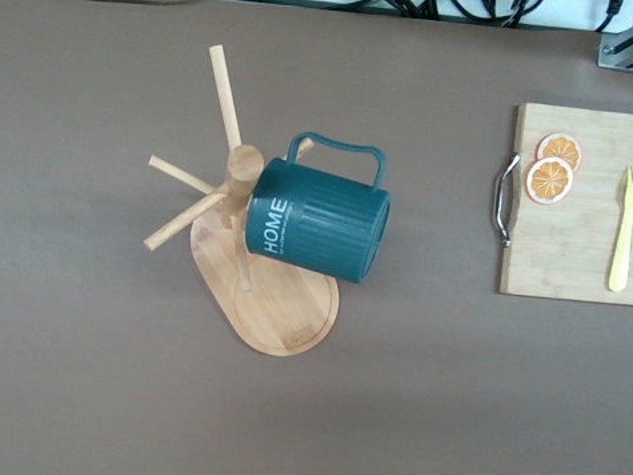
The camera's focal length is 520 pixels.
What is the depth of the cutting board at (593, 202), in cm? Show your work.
True span ≈ 23.7 cm
Edge pixels: (584, 300), (603, 111)
Span in the image = √((603 - 584)² + (300 - 111)²) = 190 px
Distance from the camera = focal length × true span / span in the image = 520 × 23.7 / 190 = 64.9 cm
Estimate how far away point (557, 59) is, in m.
0.649
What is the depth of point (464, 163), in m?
0.649
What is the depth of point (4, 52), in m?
0.601
